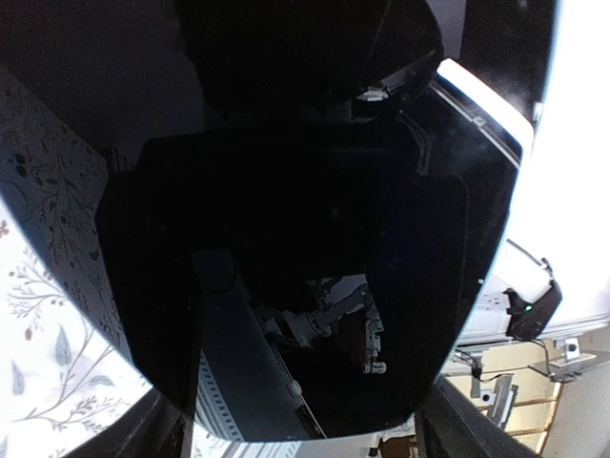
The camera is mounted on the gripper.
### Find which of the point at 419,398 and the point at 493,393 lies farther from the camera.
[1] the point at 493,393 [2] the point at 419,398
1

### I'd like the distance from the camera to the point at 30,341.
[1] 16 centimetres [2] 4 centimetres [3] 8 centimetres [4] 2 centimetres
1

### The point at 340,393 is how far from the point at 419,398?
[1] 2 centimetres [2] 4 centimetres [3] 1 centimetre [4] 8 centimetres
1

